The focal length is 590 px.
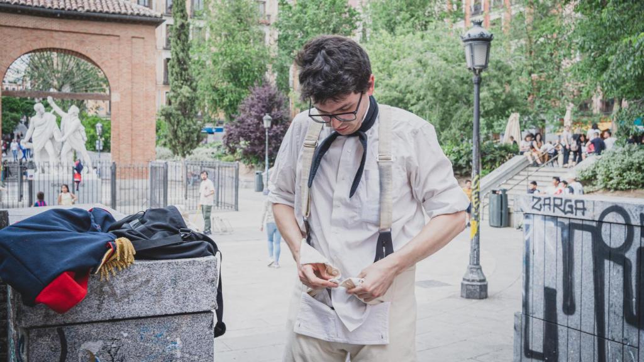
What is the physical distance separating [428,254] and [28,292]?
1.50 m

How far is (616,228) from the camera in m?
4.00

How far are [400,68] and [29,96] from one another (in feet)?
57.2

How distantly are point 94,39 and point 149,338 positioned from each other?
23.0 meters

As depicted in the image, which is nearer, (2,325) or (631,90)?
(2,325)

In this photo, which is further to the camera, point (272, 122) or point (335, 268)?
point (272, 122)

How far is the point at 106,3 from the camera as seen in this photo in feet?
78.0

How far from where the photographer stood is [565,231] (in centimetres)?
437

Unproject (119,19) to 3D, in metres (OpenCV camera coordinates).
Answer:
(-8.01, -6.37, 23.44)

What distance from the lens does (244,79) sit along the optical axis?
2021 inches

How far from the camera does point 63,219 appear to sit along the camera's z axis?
8.30 feet

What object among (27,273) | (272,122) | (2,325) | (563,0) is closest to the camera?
(27,273)

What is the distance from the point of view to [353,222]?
7.61 feet

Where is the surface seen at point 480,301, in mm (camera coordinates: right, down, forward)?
(2317, 1764, 8695)

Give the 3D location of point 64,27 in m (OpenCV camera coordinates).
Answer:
(-9.80, -5.85, 22.59)

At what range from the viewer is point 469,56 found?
9.20 metres

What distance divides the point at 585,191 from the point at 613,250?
1654 cm

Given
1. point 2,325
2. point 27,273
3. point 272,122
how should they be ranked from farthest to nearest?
point 272,122 → point 2,325 → point 27,273

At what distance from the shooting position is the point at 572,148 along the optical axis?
24859mm

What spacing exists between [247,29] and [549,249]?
165 ft

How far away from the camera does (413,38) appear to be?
3419cm

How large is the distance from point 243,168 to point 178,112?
26.0 ft
